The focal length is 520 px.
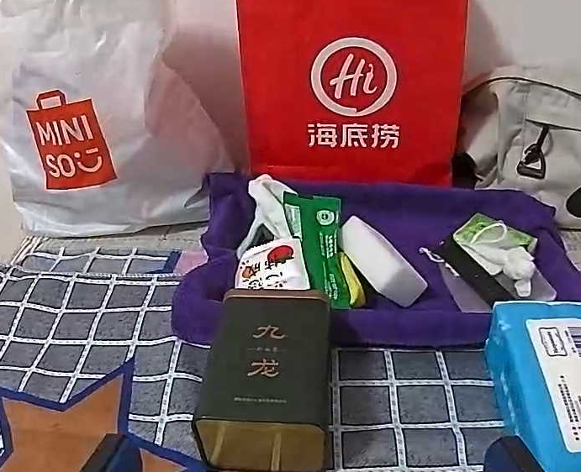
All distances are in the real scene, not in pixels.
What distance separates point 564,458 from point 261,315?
219 millimetres

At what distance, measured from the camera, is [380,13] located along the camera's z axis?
1.535ft

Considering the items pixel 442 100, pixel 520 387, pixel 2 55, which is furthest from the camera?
pixel 442 100

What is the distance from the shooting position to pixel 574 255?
514 millimetres

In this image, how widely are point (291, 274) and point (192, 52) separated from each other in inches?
13.82

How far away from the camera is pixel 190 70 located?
2.056 feet

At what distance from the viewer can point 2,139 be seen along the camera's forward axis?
50.2 cm

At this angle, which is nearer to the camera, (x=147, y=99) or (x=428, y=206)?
(x=147, y=99)

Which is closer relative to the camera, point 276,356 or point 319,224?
point 276,356

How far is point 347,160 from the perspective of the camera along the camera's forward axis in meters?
0.56

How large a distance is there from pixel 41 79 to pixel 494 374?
1.534ft

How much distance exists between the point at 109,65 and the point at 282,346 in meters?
0.29

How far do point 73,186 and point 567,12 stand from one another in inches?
24.49

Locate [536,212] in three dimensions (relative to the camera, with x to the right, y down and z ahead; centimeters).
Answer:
(26.1, -3.1, 50.8)

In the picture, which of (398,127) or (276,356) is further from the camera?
(398,127)

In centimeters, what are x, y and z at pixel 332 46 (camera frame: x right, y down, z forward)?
(4.0, -19.0, 49.0)

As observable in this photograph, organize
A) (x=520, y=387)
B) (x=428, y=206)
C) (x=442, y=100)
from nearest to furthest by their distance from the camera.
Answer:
(x=520, y=387), (x=442, y=100), (x=428, y=206)

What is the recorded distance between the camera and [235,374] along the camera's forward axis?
1.014 feet

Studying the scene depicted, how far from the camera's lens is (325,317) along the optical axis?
353 mm

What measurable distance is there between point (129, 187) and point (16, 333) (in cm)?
17.9

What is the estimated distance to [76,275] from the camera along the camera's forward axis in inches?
19.24

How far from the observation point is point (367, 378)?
0.38 meters

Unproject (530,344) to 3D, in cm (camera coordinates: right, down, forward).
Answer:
(16.7, 7.2, 32.6)
